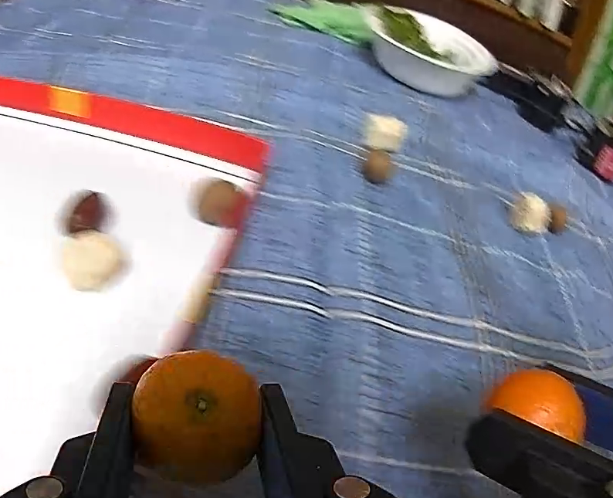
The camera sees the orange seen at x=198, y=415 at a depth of 9 centimeters.
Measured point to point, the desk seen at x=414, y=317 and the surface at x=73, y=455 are 19 centimeters apart.
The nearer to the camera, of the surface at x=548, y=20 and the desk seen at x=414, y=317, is the desk seen at x=414, y=317.
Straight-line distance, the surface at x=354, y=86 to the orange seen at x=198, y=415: 41 centimeters.
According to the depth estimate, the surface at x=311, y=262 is 25 centimeters from the camera.
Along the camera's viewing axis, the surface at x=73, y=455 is 8 centimeters out.
